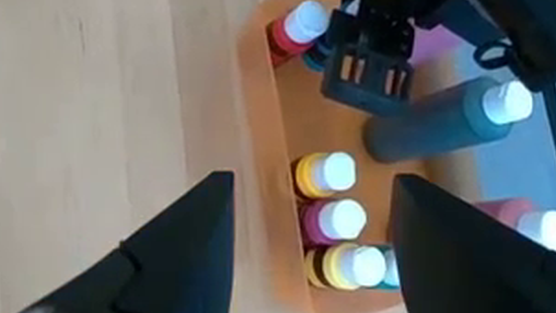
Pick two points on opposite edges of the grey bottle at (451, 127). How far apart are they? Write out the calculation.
Physical span ≈ 4.5 cm
Opposite edges: (439, 91), (458, 147)
Span in the image = √((458 - 439)² + (147 - 91)²) = 59 px
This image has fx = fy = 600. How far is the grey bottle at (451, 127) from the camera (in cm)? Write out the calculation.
Depth = focal length × physical span / span in the image = 600 × 4.5 / 59 = 45.8 cm
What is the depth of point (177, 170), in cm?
47.5
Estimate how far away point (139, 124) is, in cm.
47.1
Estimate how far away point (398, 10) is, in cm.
38.5
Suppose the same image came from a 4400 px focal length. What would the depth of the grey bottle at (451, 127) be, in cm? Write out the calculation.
Depth = focal length × physical span / span in the image = 4400 × 4.5 / 59 = 335.6 cm
